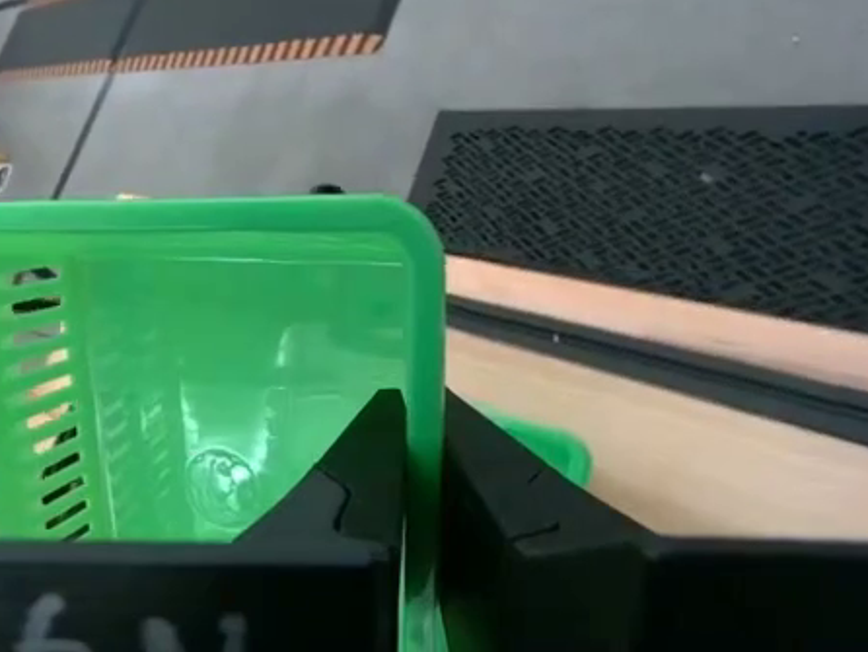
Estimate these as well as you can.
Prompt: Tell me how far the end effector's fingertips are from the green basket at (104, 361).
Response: The fingertips are 0.092 m from the green basket at (104, 361).

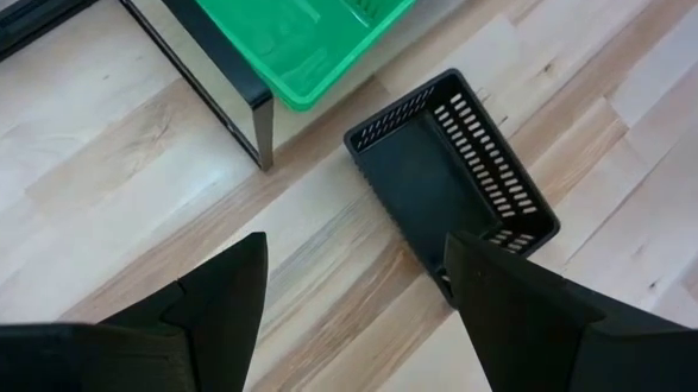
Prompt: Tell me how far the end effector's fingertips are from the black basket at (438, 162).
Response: The fingertips are 0.266 m from the black basket at (438, 162).

